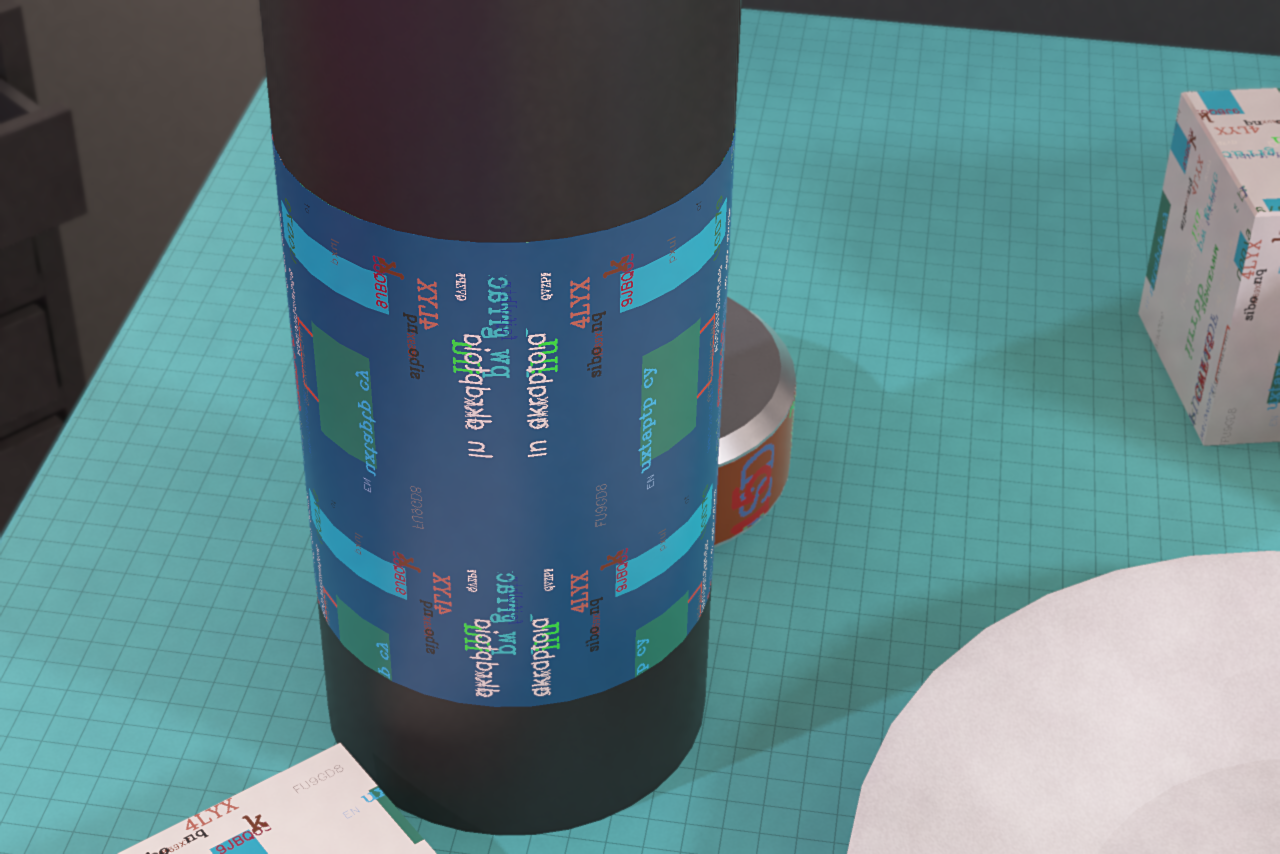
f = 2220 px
(1) Compute the depth of the spot at pixel column 569, row 694 in camera coordinates.
A: 874 millimetres
B: 242 millimetres
C: 460 millimetres
D: 1659 millimetres
Solution: C
(2) what is distance of the spot at pixel column 926, row 718 to the camera
A: 483 millimetres
B: 847 millimetres
Solution: A
(3) What's the distance from my viewpoint to the spot at pixel column 335, row 759?
A: 864 millimetres
B: 474 millimetres
C: 260 millimetres
Solution: B
(4) For this image, determine the depth of the spot at pixel column 1046, row 549.
A: 1003 millimetres
B: 562 millimetres
Solution: B
(5) What is the distance between the spot at pixel column 569, row 694 and the spot at pixel column 980, row 478, measured point to point?
A: 1552 millimetres
B: 351 millimetres
C: 738 millimetres
D: 167 millimetres
Solution: D
(6) in the picture how much farther away the spot at pixel column 980, row 478 is than the spot at pixel column 1103, row 687
A: 80 millimetres
B: 120 millimetres
C: 180 millimetres
Solution: A
(7) How far apart, point to point, are the spot at pixel column 587, row 445 and the spot at pixel column 1103, row 687?
A: 259 millimetres
B: 153 millimetres
Solution: B
